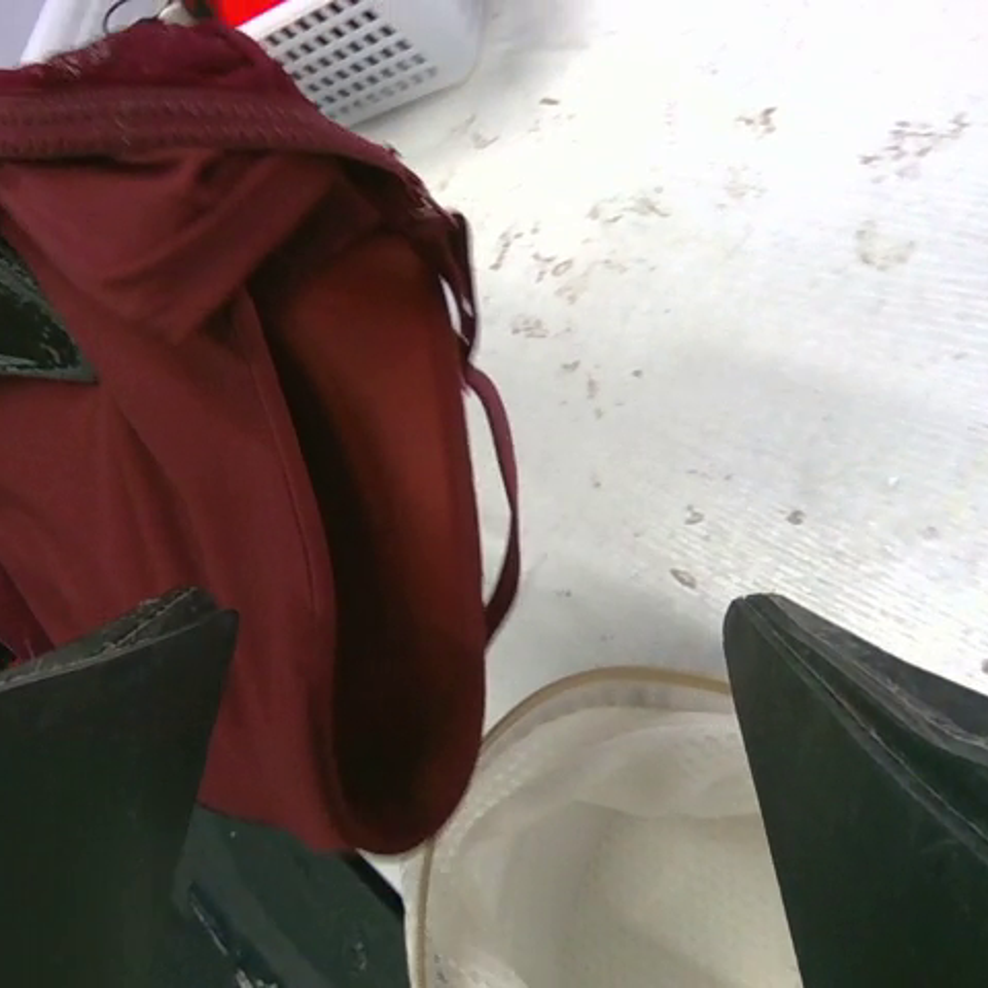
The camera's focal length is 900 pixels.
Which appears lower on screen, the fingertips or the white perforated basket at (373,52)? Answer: In the image, the fingertips appear lower than the white perforated basket at (373,52).
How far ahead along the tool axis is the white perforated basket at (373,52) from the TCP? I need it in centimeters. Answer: 40.1 centimeters or so.
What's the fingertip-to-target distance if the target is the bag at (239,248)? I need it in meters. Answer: 0.067 meters.
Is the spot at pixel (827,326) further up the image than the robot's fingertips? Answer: Yes.
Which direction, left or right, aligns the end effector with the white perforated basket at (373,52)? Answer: Looks like left.
